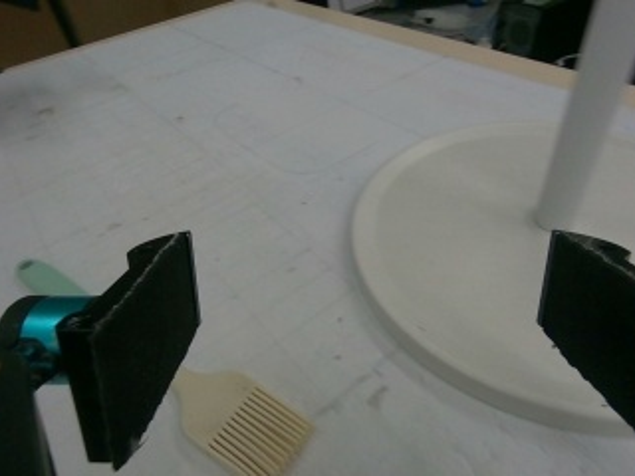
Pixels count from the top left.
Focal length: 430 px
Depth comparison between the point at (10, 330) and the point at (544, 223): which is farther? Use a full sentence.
Comparing the point at (10, 330) with the point at (544, 223), the object at greater depth is the point at (544, 223).
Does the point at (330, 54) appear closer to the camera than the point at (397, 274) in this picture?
no
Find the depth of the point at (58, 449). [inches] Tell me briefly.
The point at (58, 449) sits 6.7 in from the camera.
